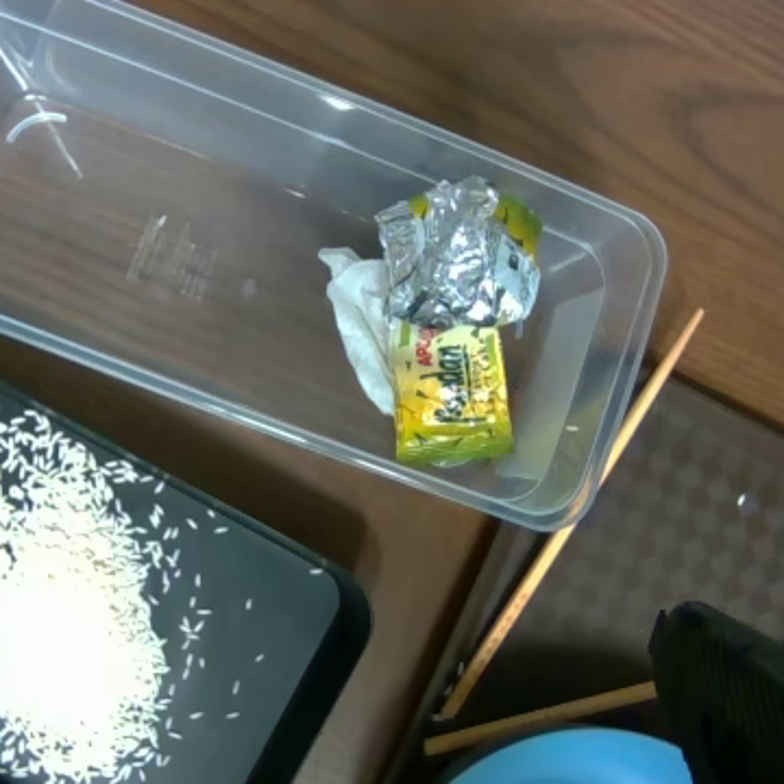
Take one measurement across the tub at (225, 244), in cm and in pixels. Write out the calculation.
Physical span ~ 13.5 cm
Endpoints: (166, 398), (293, 71)
Apparent span = sqrt((293 - 166)**2 + (398 - 71)**2) = 351 px
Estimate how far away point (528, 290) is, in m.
0.269
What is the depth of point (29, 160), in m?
0.355
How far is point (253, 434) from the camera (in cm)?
35.6
